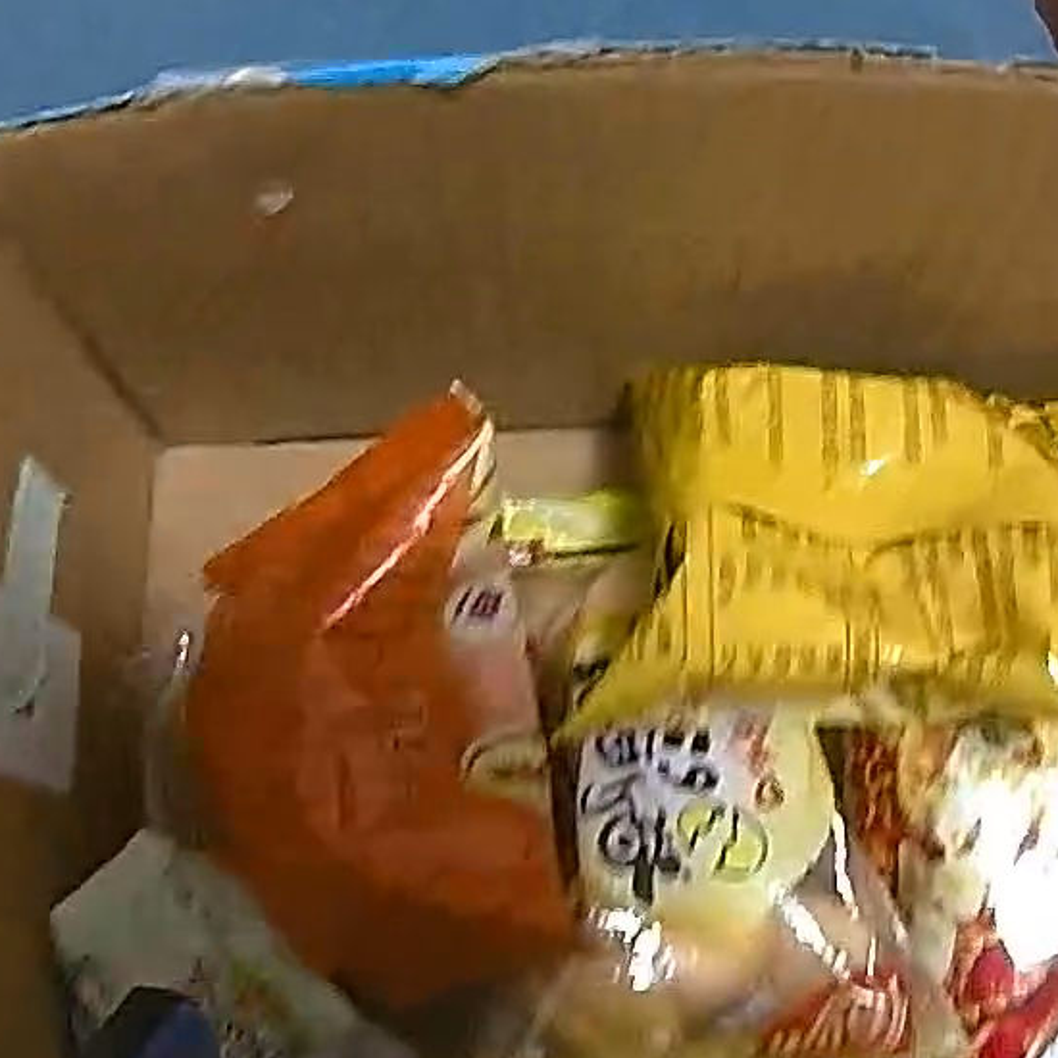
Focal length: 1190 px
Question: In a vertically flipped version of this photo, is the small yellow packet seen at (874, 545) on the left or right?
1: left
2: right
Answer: 2: right

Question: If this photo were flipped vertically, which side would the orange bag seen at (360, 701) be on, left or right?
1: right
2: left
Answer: 2: left

